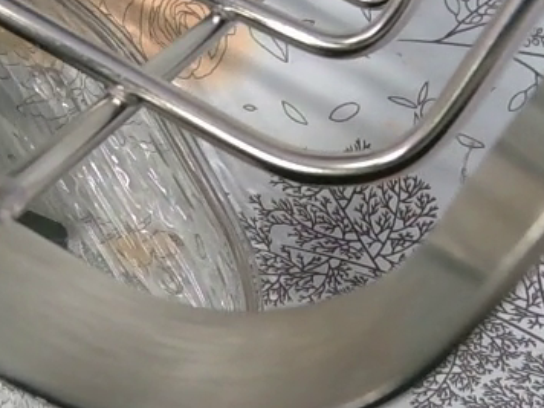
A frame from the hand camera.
The difference in camera distance, pixel x=119, y=217 minus pixel x=428, y=57, is 3.8 cm.
The difference in camera distance, pixel x=248, y=179 minus pixel x=442, y=3, is 2.9 cm.
The depth of pixel x=448, y=170 is 14.2 cm.
